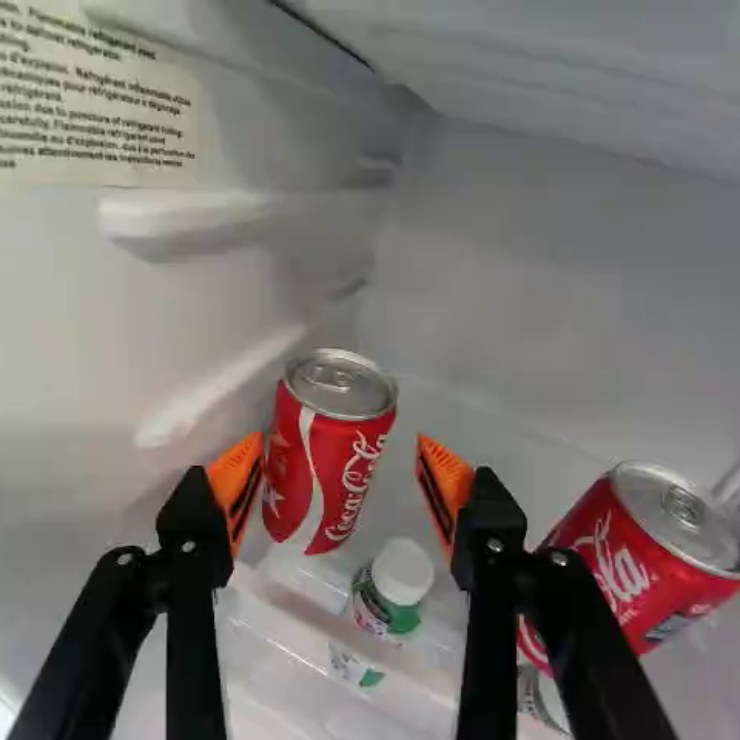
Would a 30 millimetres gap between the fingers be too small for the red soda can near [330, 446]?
Yes.
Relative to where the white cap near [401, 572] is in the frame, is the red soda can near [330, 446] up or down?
Up.
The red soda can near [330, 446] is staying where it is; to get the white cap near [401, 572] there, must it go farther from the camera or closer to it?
Closer.
